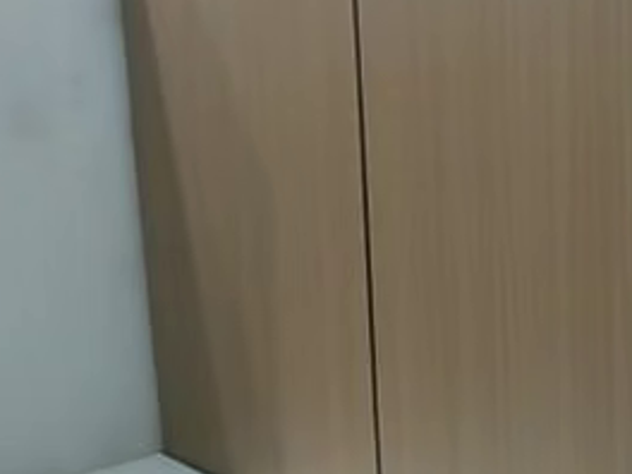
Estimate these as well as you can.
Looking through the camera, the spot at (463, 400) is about 62.4 centimeters away.
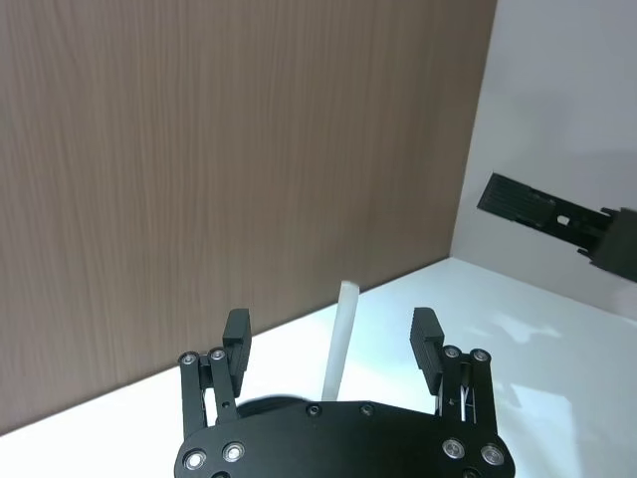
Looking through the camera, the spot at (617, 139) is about 58.8 centimeters away.
